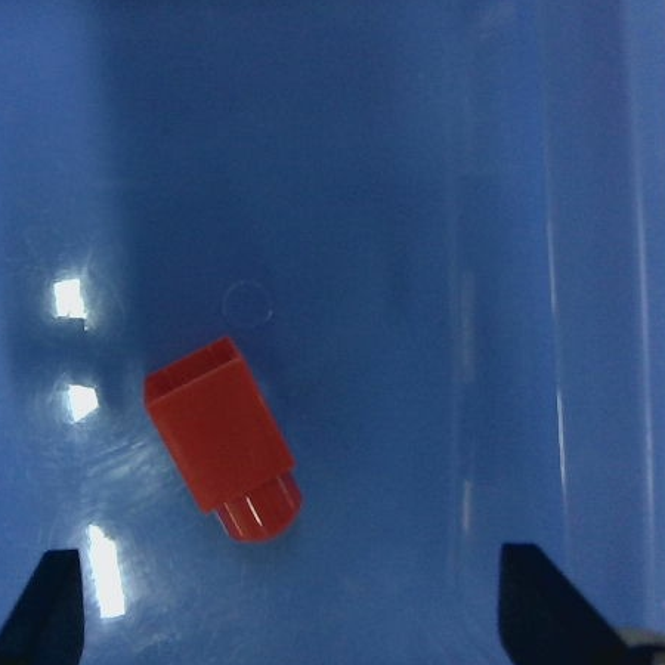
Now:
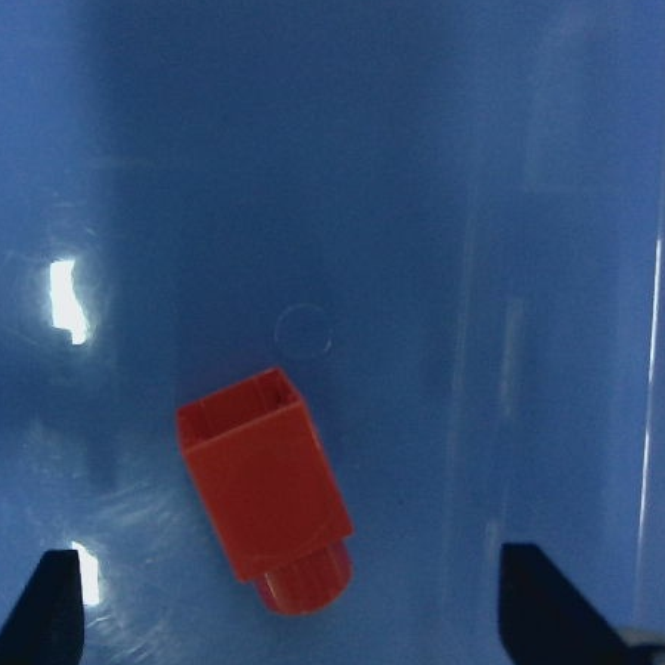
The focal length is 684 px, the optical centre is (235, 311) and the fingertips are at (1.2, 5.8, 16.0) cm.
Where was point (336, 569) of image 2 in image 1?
[287, 497]
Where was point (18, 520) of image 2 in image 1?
[20, 483]
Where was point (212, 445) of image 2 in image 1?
[167, 399]
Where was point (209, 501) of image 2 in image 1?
[170, 446]
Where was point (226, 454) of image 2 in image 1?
[180, 405]
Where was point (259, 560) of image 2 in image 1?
[217, 494]
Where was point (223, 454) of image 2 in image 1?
[178, 405]
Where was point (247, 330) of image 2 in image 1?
[199, 305]
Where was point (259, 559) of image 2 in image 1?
[217, 492]
